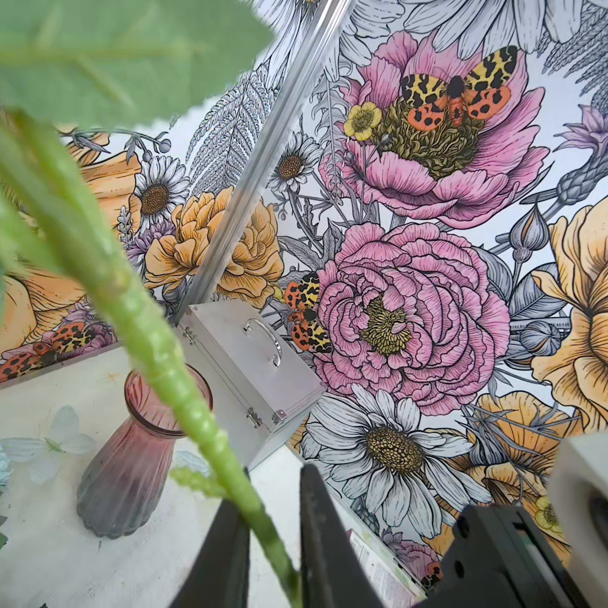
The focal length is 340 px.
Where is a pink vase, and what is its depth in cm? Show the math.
Position in the image: (122, 480)
Edge pixels: (102, 447), (166, 476)
Size in pixels = √((166 - 102)² + (476 - 447)²) = 70 px
True size ≈ 8.3 cm
Distance = focal length · true size / size in pixels = 340 · 8.3 / 70 = 40.3 cm
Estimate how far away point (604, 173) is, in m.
0.460
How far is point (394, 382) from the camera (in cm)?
64.7
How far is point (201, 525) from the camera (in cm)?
50.4
